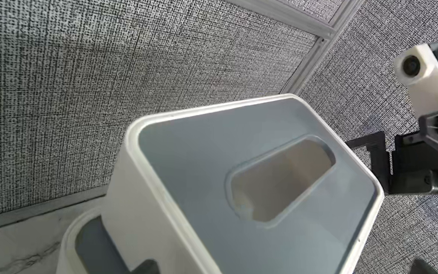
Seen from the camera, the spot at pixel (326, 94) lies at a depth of 28 in.
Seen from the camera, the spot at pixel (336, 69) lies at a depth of 27 in.
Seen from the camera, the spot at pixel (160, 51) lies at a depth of 19 in.
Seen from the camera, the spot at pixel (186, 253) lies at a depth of 4 in.
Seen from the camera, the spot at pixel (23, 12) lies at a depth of 14 in.
